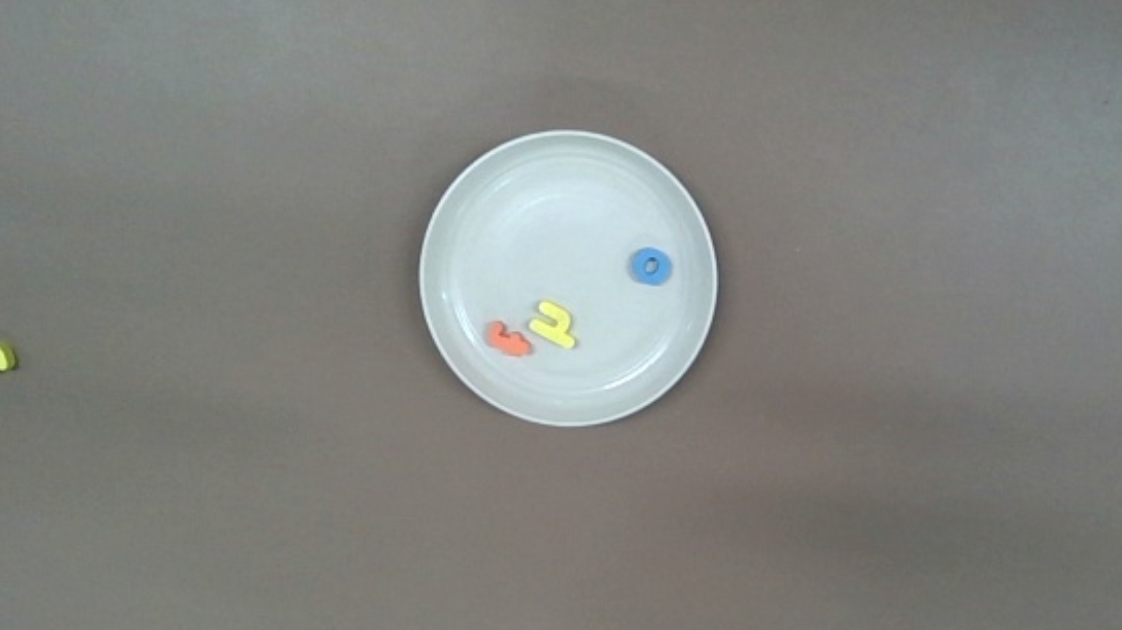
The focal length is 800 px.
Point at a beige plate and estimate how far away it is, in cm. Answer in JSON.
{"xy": [567, 200], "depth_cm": 53.8}
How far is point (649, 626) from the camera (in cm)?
61.7
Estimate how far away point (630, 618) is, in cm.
61.5
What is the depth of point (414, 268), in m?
0.552
